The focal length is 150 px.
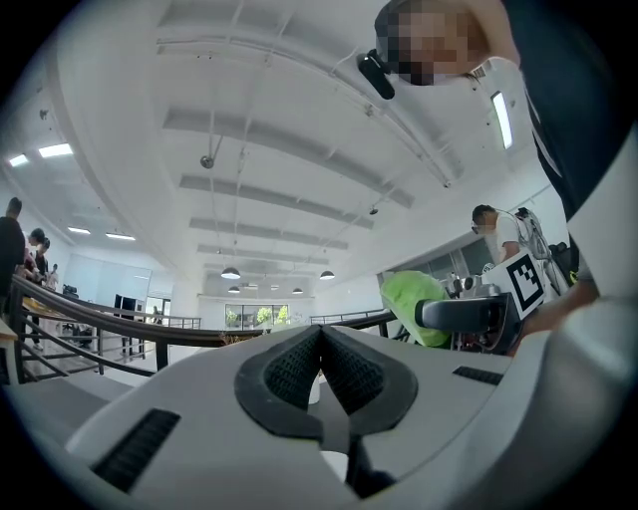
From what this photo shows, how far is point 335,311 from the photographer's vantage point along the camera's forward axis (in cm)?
637.6

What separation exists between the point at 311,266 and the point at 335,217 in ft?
11.067

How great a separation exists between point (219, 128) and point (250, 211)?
242.3 cm

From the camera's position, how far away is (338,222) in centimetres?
481.1

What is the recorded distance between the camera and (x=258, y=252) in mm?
5868

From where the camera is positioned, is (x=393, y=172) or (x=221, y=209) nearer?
(x=393, y=172)

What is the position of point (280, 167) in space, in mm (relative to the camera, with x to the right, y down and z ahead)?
(-797, -1758, 2827)

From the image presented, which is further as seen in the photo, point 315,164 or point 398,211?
point 398,211

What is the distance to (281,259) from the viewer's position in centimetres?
619.0

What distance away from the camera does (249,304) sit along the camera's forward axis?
20.292 ft

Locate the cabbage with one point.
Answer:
[411,305]

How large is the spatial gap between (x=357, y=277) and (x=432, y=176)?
419.2 cm

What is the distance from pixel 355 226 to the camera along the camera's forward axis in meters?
5.009

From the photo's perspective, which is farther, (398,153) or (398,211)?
(398,211)

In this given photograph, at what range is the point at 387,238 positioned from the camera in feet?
15.999

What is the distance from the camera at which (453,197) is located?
3124 millimetres

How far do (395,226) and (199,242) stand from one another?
693.6 centimetres

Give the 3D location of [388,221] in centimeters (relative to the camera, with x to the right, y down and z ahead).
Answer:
(238.8, -106.4, 486.2)
